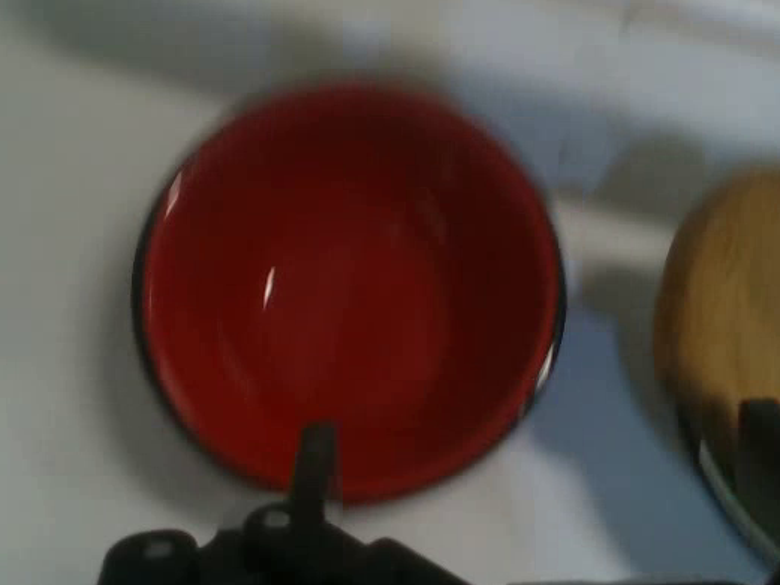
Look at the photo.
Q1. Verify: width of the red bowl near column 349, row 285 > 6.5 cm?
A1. Yes.

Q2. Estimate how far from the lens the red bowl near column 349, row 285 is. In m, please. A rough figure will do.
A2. 0.38 m.

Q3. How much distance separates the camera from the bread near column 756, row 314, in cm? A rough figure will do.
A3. 31 cm.

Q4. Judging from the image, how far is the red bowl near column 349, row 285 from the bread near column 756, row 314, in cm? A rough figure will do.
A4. 15 cm.

